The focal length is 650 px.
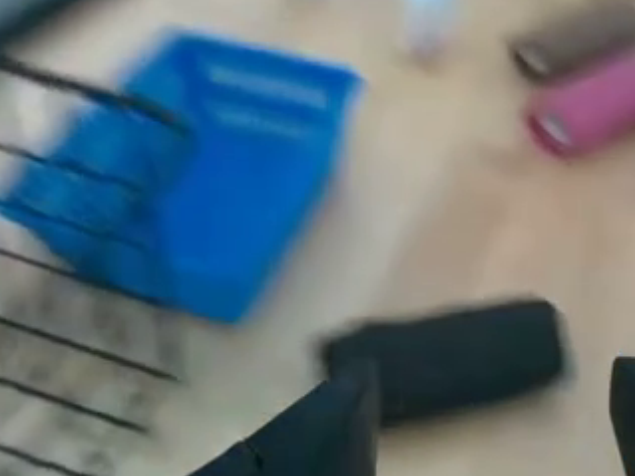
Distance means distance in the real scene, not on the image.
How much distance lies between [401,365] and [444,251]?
0.097 m

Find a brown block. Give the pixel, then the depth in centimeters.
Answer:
(578, 38), 42.2 centimeters

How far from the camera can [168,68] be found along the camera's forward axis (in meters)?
0.374

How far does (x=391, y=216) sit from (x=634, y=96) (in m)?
0.171

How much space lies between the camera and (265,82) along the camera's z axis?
37.1cm

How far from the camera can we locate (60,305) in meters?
0.325

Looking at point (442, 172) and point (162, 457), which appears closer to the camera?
point (162, 457)

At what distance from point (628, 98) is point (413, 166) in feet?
0.456

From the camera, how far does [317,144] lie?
1.061ft

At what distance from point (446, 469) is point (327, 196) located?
0.169 m

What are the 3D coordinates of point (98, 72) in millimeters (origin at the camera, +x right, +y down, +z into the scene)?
(-139, -107, 458)

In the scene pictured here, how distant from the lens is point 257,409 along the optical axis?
28.0cm

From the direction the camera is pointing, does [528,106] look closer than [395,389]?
No

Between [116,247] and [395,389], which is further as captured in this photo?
[116,247]

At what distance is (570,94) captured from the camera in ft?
1.208

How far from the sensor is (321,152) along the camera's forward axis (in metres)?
0.322

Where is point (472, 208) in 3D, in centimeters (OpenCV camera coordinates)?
(8.7, -1.7, 35.3)

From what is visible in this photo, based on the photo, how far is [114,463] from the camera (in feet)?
0.885
